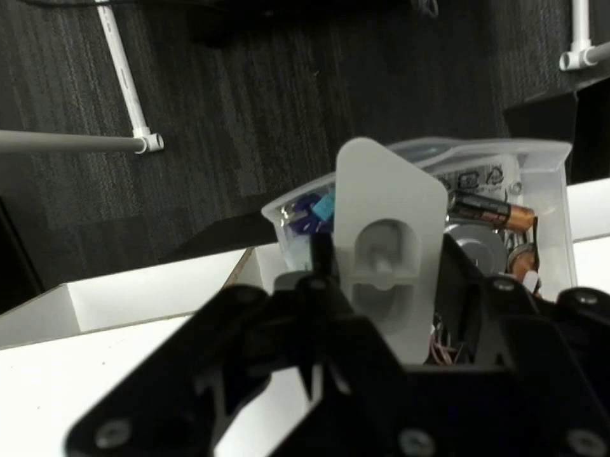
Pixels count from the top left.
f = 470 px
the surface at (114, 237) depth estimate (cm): 122.0
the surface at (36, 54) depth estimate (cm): 115.2
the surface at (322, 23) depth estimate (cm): 113.8
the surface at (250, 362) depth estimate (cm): 11.7
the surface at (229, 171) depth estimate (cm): 119.3
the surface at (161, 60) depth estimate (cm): 115.3
